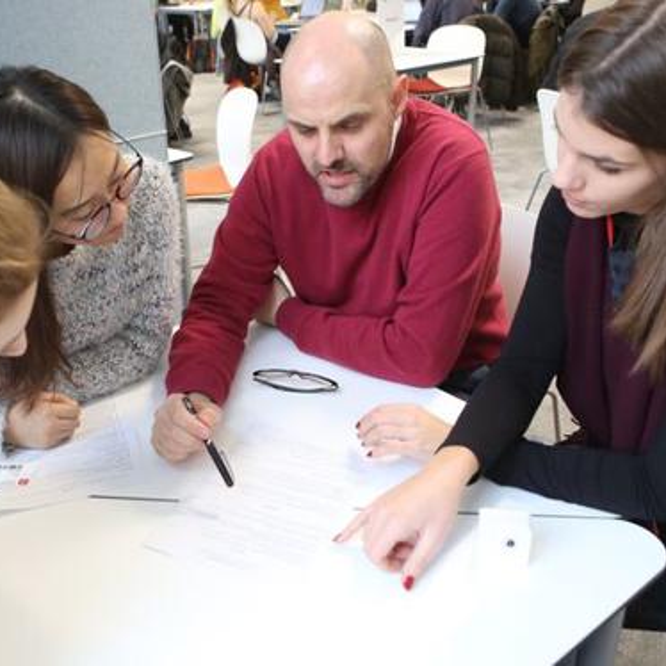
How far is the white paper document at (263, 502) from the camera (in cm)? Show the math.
Edges: (152, 545), (345, 461)
True span ≈ 26.2 cm
Apparent span = √((345 - 152)² + (545 - 461)²) = 210 px
Focal length ≈ 780 px
Depth = focal length · true span / apparent span = 780 · 26.2 / 210 = 97.3 cm
